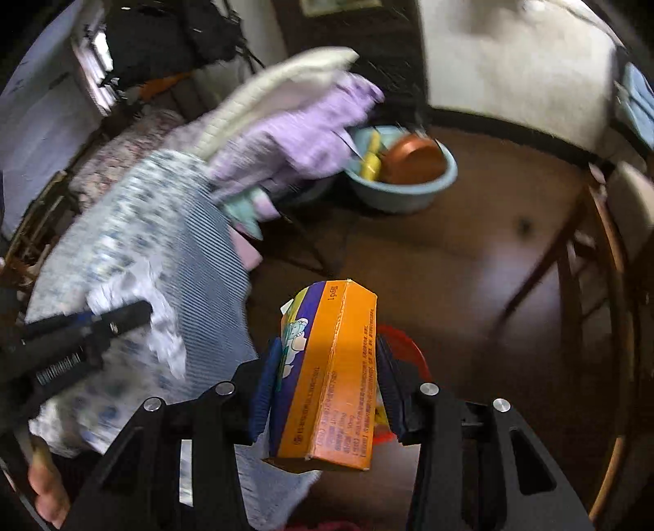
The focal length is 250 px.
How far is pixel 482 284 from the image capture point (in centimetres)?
60.4

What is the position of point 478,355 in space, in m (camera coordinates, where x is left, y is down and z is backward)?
(-0.362, 0.187, -0.513)

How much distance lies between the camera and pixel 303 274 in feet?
2.458

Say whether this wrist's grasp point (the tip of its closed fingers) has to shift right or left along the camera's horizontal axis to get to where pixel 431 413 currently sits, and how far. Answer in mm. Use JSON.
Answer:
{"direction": "right", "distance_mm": 30}

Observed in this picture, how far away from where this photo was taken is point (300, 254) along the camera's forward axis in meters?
0.791

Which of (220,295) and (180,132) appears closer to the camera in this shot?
(220,295)

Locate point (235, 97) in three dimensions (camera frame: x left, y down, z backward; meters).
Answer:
(0.199, -0.389, -0.410)

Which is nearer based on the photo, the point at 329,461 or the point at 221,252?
the point at 329,461

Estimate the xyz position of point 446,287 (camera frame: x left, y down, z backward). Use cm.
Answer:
(-31.7, 2.4, -62.5)

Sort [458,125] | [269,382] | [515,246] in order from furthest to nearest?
[458,125] > [515,246] > [269,382]

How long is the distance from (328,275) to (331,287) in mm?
589

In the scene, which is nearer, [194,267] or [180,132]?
[194,267]

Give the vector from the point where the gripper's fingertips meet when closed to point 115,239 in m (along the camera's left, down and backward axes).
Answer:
(0.254, -0.083, -0.088)

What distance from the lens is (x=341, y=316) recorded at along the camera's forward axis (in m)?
0.116

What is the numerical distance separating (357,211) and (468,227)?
0.380 meters

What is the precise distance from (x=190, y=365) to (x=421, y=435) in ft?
0.984

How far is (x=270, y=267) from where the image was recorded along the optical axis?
0.790m

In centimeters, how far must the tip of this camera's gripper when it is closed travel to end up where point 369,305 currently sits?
3.0

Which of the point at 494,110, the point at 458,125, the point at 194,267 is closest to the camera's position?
the point at 194,267

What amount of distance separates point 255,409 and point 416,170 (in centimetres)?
74.7

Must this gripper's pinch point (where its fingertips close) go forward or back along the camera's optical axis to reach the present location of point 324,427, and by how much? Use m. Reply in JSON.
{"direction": "back", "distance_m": 0.058}

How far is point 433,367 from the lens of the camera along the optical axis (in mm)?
529

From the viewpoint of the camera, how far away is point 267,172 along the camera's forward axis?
42.4cm

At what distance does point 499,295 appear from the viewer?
57.5 centimetres

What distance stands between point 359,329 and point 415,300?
55.8 cm

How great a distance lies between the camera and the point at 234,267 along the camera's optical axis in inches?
20.96

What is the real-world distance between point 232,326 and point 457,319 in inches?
20.77
